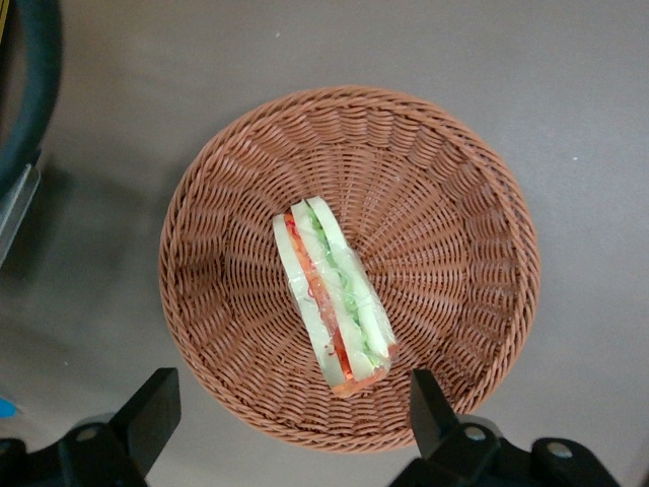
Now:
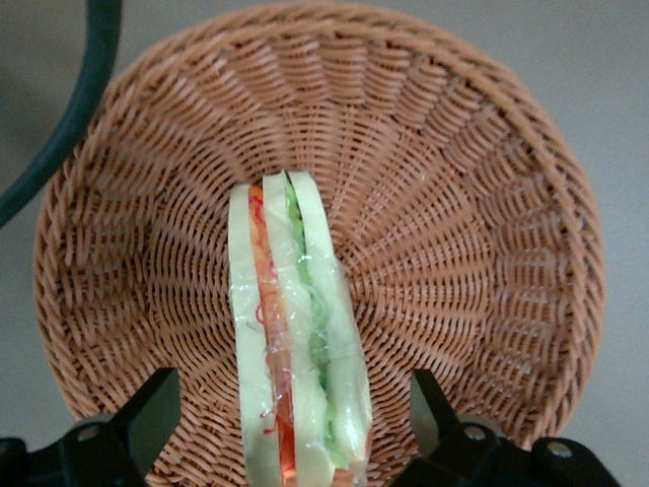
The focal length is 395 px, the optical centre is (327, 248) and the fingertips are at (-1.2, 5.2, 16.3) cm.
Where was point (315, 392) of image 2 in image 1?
[352, 326]
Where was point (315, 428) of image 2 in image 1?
[357, 345]
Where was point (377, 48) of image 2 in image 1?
[343, 109]
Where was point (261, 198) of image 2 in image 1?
[293, 221]
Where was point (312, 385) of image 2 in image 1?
[350, 323]
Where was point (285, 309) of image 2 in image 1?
[325, 286]
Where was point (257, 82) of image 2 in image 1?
[272, 147]
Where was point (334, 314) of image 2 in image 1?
[354, 281]
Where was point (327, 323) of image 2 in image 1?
[351, 287]
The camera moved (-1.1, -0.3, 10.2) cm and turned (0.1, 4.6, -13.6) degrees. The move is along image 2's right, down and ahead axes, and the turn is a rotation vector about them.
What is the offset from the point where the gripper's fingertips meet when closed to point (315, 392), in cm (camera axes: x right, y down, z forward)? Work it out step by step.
Match in image 1: (352, 326)
Lens distortion: small
Corrected for the turn = (352, 326) rotated by (-0.1, -4.6, 13.6) degrees = (301, 327)
Disparity in y = 327 - 392 = -65 px
Pixels from centre = 327 - 248 = 79 px
Depth = (focal length · move down - pixels from centre · move ahead) / disparity = (395 · (-0.3) - 79 · 10.2) / (-65) = (-118.5 - 805.8) / (-65) = -924.3 / (-65) = 14.2 cm
Right of the camera = (x - centre x) · depth / focal length = (315 - 327) · 14.2 / 395 = -0.4 cm
Down from the camera = (y - centre y) · depth / focal length = (392 - 248) · 14.2 / 395 = 5.2 cm
From the fingertips = (right, down, depth) - fingertips = (-0.4, 5.2, 14.2) - (-1.2, 5.2, 16.3) = (0.8, 0.0, -2.1) cm
Between the fingers? yes
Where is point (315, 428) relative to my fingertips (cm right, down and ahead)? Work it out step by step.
Match in image 1: (357, 345)
Lens distortion: small
Corrected for the turn = (357, 345) rotated by (-0.1, -4.6, 13.6) degrees = (302, 346)
Disparity in y = 346 - 428 = -82 px
Pixels from centre = 346 - 248 = 98 px
Depth = (focal length · move down - pixels from centre · move ahead) / disparity = (395 · (-0.3) - 98 · 10.2) / (-82) = (-118.5 - 999.6) / (-82) = -1118.1 / (-82) = 13.6 cm
Right of the camera = (x - centre x) · depth / focal length = (315 - 327) · 13.6 / 395 = -0.4 cm
Down from the camera = (y - centre y) · depth / focal length = (428 - 248) · 13.6 / 395 = 6.2 cm
From the fingertips = (right, down, depth) - fingertips = (-0.4, 6.2, 13.6) - (-1.2, 5.2, 16.3) = (0.8, 1.0, -2.7) cm
Between the fingers? maybe
